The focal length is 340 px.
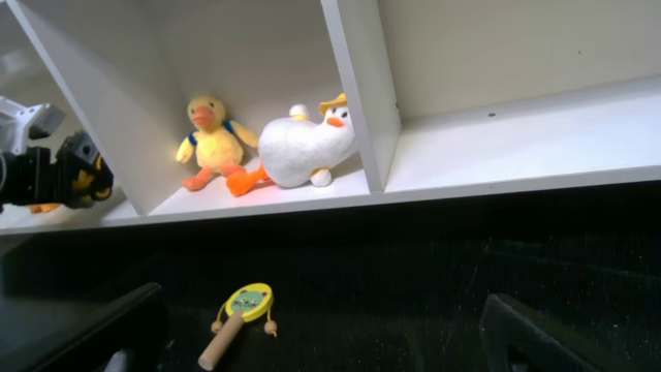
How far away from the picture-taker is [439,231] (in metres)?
0.382

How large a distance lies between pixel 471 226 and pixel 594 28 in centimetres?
25.9

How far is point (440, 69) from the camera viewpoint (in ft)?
1.424

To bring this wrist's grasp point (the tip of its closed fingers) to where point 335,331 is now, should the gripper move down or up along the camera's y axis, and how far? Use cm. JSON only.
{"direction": "down", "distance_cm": 9.6}

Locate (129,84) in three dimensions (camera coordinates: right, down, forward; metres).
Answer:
(-0.260, -0.137, 0.438)

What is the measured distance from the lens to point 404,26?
41.7cm

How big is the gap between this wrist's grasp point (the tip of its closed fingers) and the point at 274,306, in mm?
272

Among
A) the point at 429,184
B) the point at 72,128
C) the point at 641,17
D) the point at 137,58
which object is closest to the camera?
the point at 429,184

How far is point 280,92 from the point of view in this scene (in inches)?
18.74

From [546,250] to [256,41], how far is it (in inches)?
16.38

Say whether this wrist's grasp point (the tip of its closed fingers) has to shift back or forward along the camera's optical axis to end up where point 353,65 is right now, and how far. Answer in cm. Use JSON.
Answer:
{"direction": "forward", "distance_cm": 17.9}

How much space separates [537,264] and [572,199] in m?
0.112

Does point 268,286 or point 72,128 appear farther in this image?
point 72,128

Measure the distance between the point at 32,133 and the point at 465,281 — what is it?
1.740 feet

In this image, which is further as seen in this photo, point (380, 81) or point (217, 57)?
point (217, 57)

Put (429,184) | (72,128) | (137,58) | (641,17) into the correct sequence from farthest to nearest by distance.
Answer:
(72,128) > (137,58) > (641,17) > (429,184)

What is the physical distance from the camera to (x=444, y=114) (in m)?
0.461

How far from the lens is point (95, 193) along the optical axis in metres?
0.465

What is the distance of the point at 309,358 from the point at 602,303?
0.762 feet

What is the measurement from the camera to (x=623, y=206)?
0.336m

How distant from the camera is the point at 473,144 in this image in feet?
1.169

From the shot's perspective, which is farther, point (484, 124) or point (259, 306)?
point (484, 124)

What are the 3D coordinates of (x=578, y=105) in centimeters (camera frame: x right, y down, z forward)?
(27.5, -9.2, 36.9)

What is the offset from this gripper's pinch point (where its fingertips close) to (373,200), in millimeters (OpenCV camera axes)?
(43, -19, 227)

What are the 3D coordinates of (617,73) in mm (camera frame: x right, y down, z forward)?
(334, -134, 389)

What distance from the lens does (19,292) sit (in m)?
0.559

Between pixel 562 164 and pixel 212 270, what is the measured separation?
1.328ft
